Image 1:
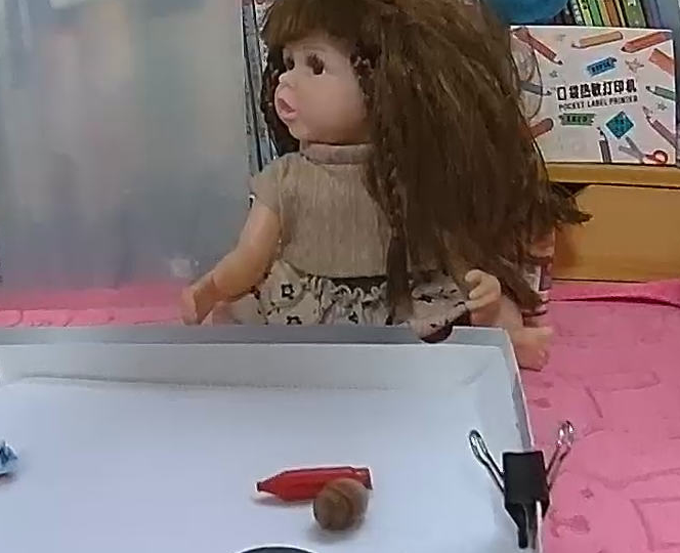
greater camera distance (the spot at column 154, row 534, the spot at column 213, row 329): spot at column 213, row 329
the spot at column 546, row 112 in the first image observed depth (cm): 51.6
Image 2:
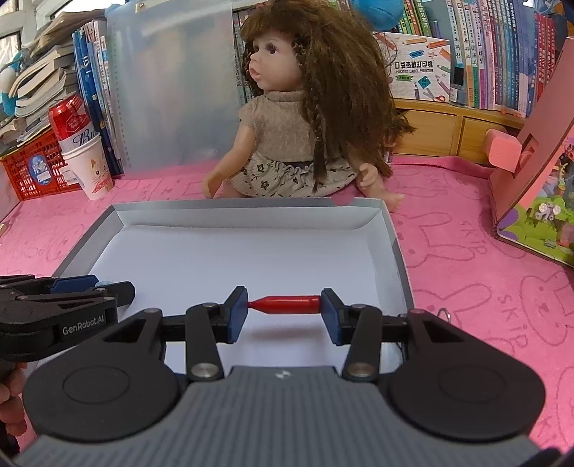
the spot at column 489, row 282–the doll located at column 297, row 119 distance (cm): 24.9
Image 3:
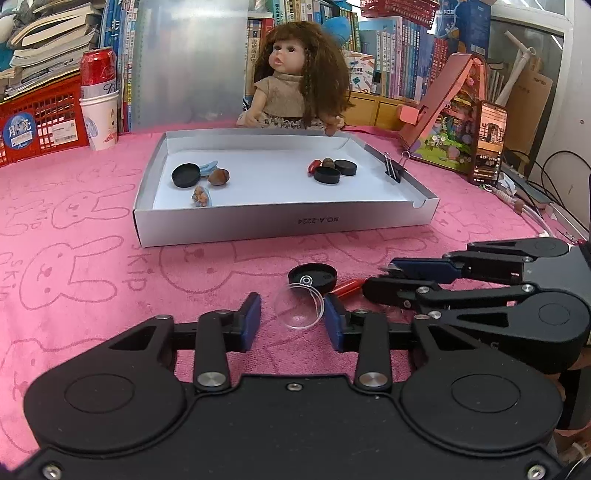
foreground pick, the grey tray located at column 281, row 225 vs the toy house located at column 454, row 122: grey tray
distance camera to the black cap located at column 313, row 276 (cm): 18.9
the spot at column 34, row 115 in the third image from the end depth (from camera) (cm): 55.8
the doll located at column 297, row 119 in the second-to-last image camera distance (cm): 26.5
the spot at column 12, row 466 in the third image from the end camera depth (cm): 32.5
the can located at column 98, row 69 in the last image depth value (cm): 30.1
